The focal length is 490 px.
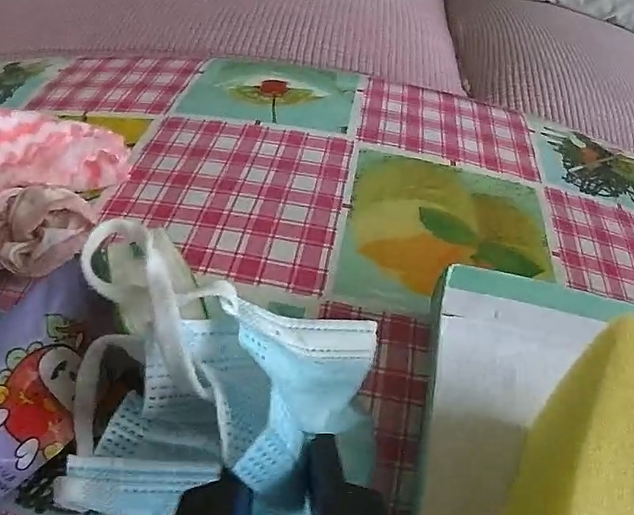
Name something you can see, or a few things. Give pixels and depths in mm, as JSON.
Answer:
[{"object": "blue mask", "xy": [259, 387], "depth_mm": 112}, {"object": "cloth", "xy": [235, 173], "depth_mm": 270}]

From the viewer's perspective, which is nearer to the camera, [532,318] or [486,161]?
[532,318]

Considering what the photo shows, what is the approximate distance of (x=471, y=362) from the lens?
195 mm

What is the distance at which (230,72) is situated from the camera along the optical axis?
353mm

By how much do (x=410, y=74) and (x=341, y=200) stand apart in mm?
220

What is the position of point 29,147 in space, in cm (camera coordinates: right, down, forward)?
(-14.7, -6.2, 21.9)

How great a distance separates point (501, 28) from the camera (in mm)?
554

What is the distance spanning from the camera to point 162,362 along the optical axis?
0.365ft

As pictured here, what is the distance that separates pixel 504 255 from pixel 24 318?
223mm

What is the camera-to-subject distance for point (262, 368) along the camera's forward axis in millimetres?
118

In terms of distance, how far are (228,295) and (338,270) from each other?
0.11m

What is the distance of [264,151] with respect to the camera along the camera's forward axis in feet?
0.94

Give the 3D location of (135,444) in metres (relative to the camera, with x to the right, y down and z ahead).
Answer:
(-0.050, 0.051, 0.121)

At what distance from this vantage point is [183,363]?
11.0 centimetres

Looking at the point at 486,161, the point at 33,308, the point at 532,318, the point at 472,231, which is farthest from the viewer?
the point at 486,161

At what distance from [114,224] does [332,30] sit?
0.38m

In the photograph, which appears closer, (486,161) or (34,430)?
(34,430)

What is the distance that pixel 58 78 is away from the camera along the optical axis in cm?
34.7
